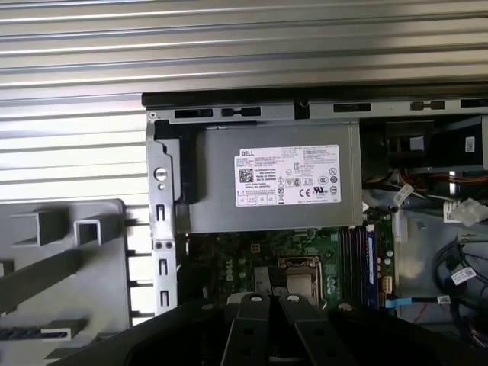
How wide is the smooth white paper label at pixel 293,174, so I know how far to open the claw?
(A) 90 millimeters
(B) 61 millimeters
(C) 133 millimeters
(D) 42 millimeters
(D)

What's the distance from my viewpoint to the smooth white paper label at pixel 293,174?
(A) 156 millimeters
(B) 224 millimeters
(B)

